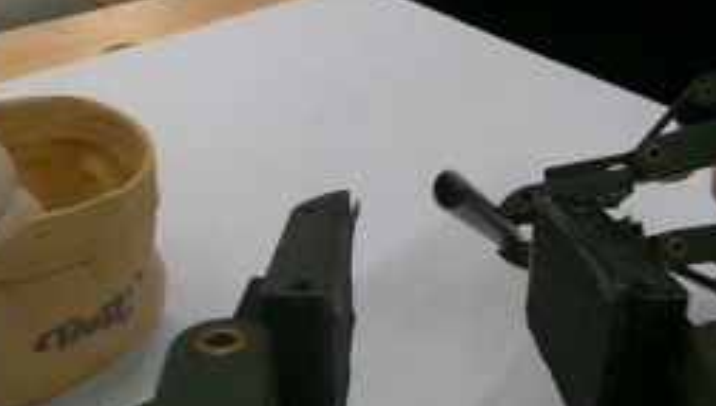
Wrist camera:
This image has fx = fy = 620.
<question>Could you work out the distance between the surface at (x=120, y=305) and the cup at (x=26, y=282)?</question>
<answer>The distance is about 3.5cm.</answer>
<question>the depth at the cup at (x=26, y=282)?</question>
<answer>I'd estimate 17.8cm.</answer>
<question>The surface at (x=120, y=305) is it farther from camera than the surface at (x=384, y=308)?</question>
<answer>No</answer>
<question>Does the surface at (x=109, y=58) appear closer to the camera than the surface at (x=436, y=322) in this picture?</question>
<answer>No</answer>
